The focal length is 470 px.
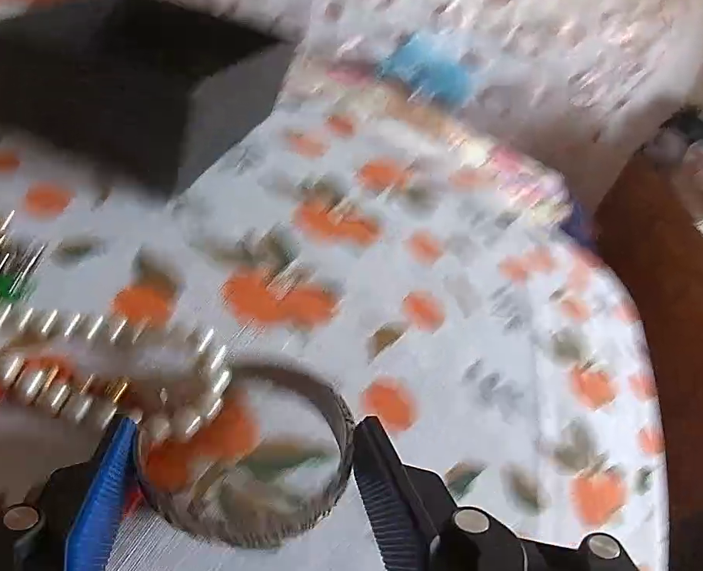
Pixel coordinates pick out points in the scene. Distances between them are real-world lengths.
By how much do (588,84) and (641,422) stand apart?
1944 millimetres

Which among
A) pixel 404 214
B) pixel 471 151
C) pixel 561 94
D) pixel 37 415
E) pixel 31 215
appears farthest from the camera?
pixel 561 94

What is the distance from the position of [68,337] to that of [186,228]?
7.3 centimetres

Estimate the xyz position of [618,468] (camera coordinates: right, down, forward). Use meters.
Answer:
(0.140, 0.086, 0.199)

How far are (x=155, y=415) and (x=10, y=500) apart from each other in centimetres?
4.9

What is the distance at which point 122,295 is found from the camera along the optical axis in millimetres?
151

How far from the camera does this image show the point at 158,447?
12.1 cm

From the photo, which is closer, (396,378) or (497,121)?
(396,378)

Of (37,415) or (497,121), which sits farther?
(497,121)

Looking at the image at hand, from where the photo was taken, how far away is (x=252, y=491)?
0.124m

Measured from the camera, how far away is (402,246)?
24.0cm

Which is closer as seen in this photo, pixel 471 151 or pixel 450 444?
pixel 450 444

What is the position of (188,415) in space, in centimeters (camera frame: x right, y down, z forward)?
(-4.5, 3.7, 12.4)

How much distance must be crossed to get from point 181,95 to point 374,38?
1.971 metres

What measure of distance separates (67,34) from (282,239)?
0.603 ft

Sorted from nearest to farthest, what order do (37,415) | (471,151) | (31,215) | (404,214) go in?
(37,415)
(31,215)
(404,214)
(471,151)

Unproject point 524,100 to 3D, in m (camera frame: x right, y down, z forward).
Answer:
(0.777, -0.780, 1.837)

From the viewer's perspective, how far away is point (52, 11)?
0.192 metres

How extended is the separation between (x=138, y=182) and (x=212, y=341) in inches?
3.39

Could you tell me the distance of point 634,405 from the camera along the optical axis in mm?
241

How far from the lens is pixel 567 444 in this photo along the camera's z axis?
0.194 meters

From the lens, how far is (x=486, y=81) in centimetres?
185.3

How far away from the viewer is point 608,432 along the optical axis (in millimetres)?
214
